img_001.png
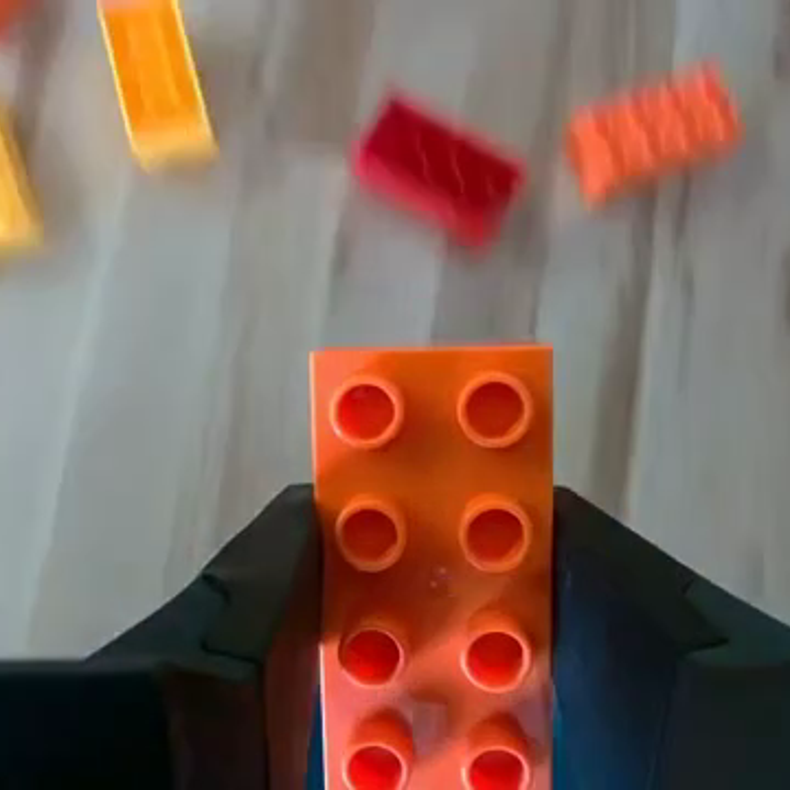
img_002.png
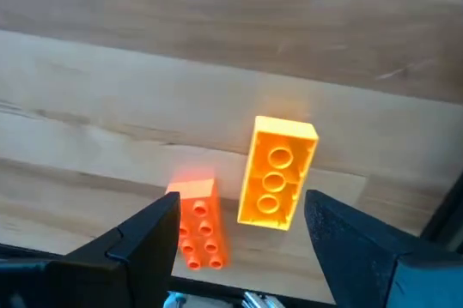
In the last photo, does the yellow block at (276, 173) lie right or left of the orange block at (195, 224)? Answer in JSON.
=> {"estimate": "right"}
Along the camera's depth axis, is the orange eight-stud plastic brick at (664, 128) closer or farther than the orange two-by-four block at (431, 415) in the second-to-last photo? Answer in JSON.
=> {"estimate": "farther"}
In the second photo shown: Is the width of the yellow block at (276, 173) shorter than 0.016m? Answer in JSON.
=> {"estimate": false}
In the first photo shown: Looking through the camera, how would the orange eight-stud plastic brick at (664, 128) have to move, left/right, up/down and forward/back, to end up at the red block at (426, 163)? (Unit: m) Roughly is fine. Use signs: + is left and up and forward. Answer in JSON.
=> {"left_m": 0.09, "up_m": -0.02, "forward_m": 0.00}
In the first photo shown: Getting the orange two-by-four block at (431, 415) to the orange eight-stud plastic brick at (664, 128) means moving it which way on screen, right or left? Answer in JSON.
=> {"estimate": "right"}
